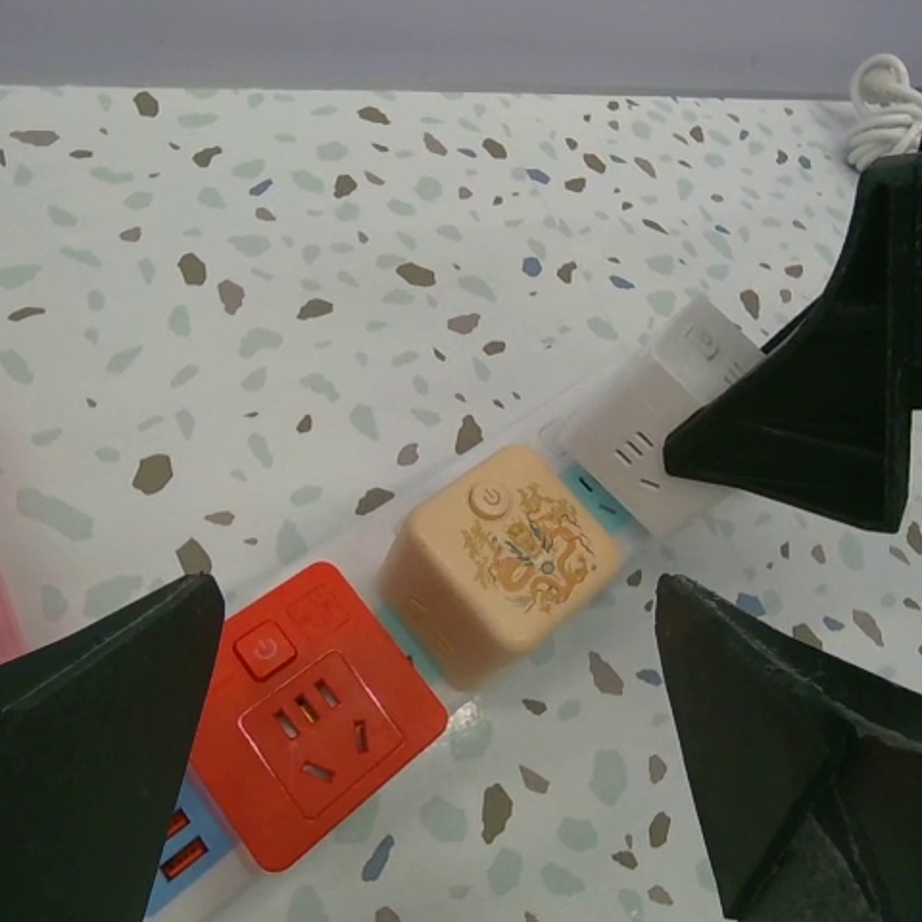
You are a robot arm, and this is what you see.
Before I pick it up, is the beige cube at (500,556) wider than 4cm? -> yes
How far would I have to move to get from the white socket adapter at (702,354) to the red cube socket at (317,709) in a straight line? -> 17.6cm
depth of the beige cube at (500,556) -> 23.0cm
